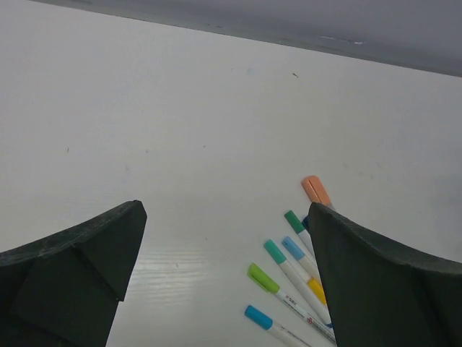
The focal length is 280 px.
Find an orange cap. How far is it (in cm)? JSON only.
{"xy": [313, 187], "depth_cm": 39.0}
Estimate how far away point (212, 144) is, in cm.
39.0
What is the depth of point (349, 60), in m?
0.55
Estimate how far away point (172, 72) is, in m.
0.42
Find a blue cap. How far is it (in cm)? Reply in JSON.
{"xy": [260, 318], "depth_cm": 30.6}
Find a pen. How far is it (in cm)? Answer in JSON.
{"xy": [255, 272], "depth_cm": 32.6}
